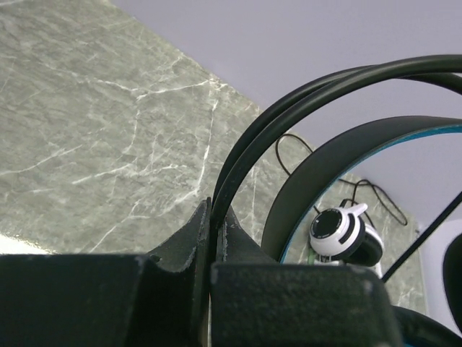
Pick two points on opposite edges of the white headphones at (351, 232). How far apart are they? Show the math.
Physical span ≈ 12.1 cm
Endpoints: (311, 226), (379, 237)
Span in pixels = √((379 − 311)² + (237 − 226)²) = 69 px
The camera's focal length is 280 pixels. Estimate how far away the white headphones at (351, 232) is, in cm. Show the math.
Depth = focal length × physical span / span in pixels = 280 × 12.1 / 69 = 49.1 cm
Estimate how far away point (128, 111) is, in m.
0.450
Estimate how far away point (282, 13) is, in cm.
45.9
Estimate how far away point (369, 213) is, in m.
0.694
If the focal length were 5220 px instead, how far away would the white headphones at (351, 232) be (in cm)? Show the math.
Depth = focal length × physical span / span in pixels = 5220 × 12.1 / 69 = 915.4 cm
